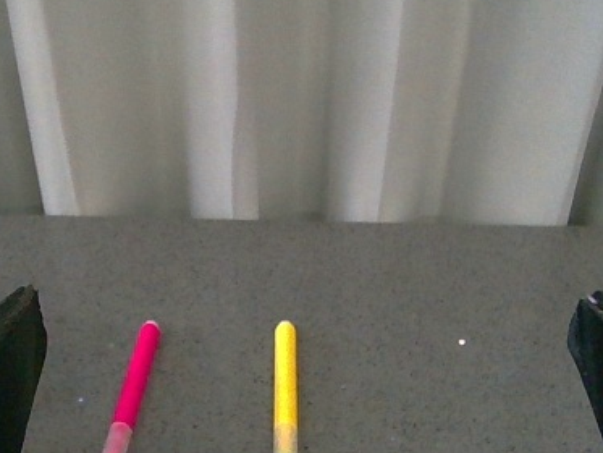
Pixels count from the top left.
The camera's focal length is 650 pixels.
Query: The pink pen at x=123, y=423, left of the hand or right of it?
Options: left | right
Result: left
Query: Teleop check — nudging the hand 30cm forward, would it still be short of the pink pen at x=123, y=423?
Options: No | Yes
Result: No
